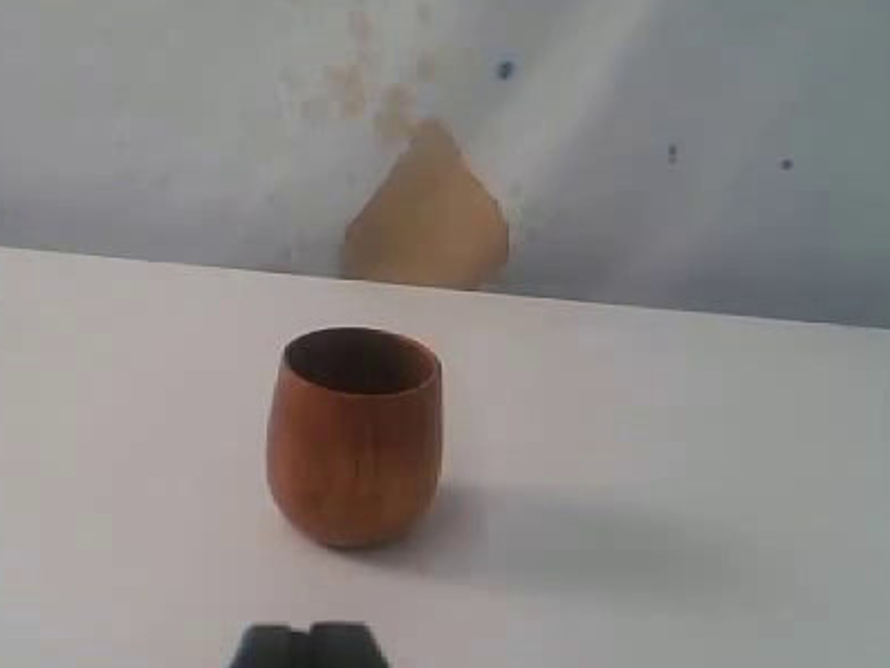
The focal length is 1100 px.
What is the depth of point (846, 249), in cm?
71.6
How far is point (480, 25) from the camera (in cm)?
67.5
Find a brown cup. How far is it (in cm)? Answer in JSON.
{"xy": [353, 431], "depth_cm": 42.2}
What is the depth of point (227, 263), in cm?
77.1
